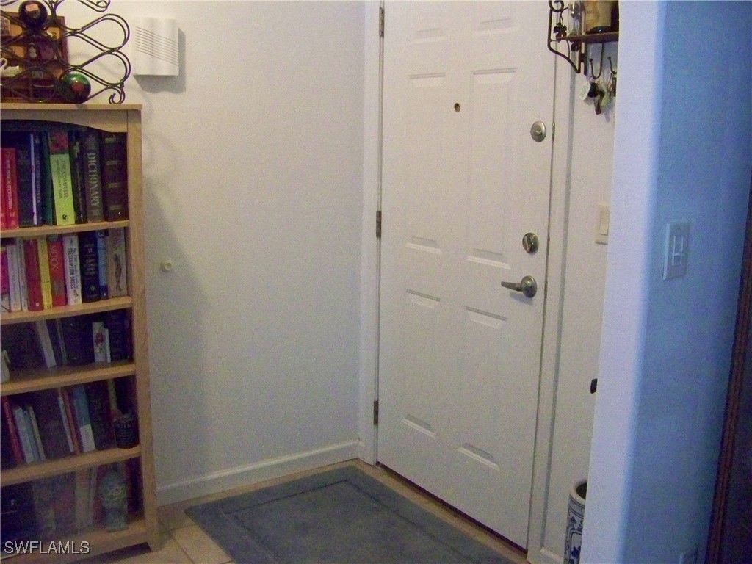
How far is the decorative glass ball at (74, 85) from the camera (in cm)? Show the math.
Opposite edges: (76, 71), (76, 103)
Physical size ≈ 9.8 cm
Size in the image = 103 - 71 = 32 px
Focal length ≈ 780 px
Distance = focal length · physical size / size in the image = 780 · 9.8 / 32 = 238.9 cm
